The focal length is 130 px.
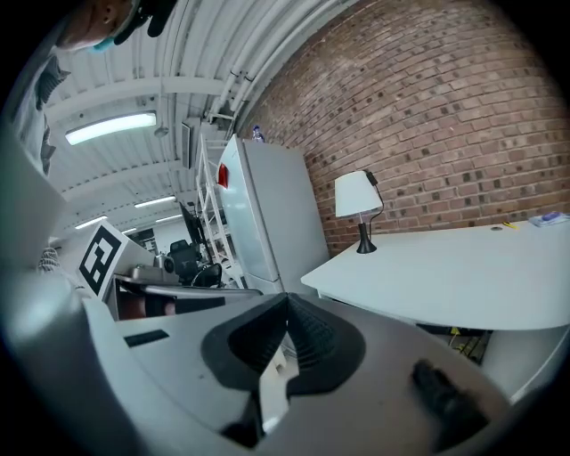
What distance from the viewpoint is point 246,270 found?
3.349ft

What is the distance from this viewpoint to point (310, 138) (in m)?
1.002

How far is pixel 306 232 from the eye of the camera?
94.2cm

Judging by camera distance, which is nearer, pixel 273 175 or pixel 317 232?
pixel 273 175

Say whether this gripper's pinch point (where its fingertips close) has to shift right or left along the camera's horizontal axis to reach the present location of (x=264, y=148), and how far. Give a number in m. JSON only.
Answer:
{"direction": "left", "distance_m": 0.137}

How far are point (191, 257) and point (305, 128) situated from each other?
2.591m

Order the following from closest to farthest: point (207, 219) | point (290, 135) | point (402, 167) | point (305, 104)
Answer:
point (402, 167)
point (305, 104)
point (290, 135)
point (207, 219)

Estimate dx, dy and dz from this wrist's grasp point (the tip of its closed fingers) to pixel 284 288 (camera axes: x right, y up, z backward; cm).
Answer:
(-0.8, -30.7, -65.7)

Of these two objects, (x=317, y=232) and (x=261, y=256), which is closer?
(x=261, y=256)

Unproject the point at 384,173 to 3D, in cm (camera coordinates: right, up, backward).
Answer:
(58.8, 33.1, -68.1)

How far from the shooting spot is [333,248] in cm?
111.4

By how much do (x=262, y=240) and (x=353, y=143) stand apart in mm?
859

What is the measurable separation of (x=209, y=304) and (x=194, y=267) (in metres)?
2.655

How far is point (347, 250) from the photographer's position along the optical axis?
69.8cm

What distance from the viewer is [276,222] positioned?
78.6 centimetres

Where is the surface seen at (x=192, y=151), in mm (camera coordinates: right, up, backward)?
(-1784, 1439, -2049)

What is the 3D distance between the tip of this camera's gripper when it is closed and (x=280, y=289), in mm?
711

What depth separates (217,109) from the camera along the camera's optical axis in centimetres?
131.8

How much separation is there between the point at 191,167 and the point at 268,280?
315.6cm

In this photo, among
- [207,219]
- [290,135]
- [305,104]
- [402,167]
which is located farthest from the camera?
[207,219]

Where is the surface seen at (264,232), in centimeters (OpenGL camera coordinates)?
(-12.6, -2.3, -72.7)

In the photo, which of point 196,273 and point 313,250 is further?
point 196,273

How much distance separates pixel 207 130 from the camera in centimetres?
163.2

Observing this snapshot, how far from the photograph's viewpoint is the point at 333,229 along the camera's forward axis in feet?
3.511

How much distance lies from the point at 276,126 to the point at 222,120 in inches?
40.80

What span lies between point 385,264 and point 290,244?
1.743 ft

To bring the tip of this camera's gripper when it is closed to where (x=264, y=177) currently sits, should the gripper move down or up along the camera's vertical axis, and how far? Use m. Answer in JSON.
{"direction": "up", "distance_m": 0.351}
